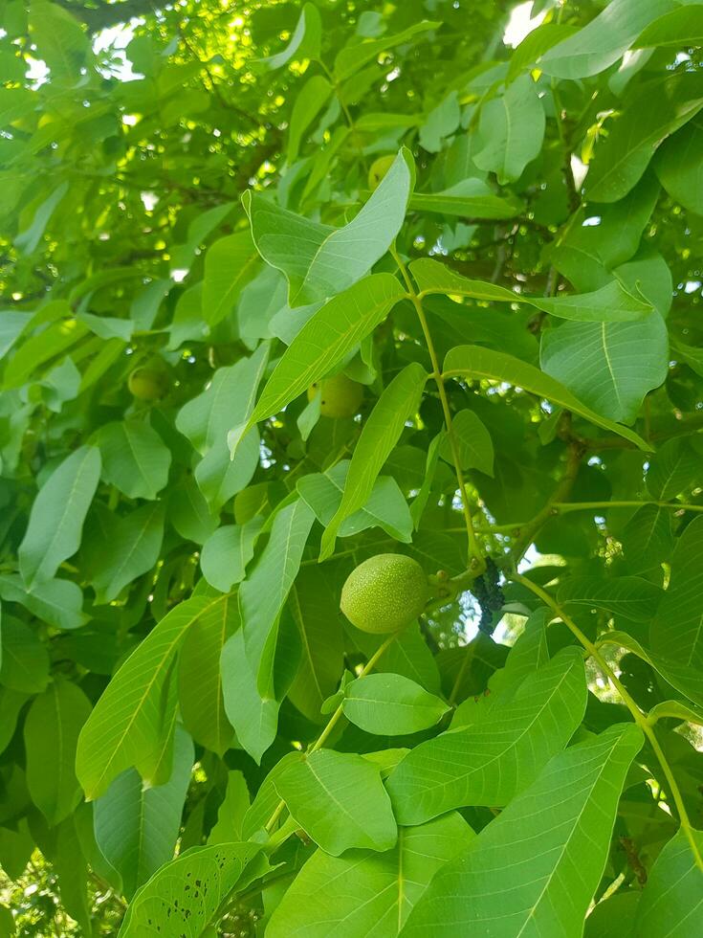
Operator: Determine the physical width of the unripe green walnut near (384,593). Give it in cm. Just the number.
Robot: 3.8
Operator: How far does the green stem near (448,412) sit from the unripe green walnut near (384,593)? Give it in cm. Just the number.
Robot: 9.4
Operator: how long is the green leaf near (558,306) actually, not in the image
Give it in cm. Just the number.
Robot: 10.6
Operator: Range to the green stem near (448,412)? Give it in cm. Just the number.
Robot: 62.3
